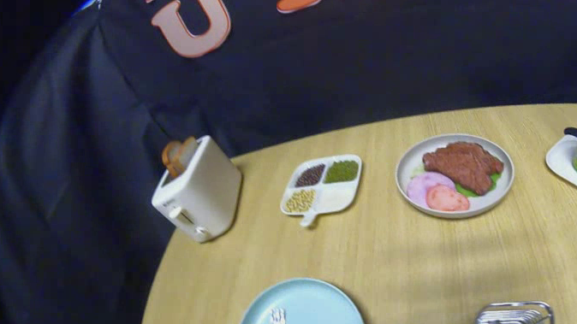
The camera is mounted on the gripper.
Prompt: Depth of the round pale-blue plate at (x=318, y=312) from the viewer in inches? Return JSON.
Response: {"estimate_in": 12.8}

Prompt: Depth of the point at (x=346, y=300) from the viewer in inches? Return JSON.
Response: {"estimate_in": 12.3}

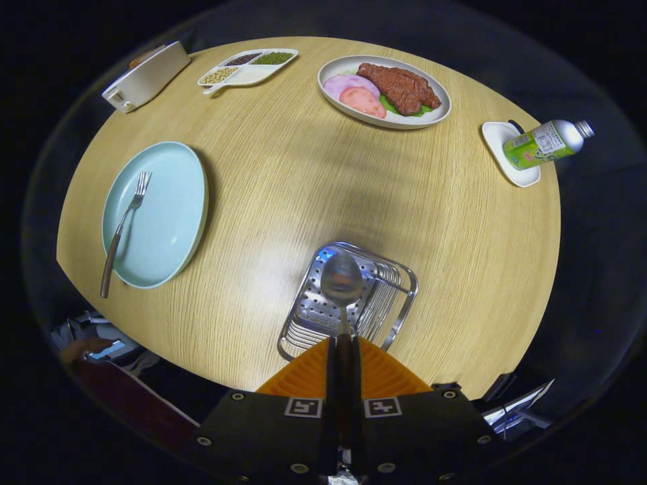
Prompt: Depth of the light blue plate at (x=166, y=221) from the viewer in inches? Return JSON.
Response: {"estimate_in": 8.9}

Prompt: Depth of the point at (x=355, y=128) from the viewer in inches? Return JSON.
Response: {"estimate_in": 9.8}

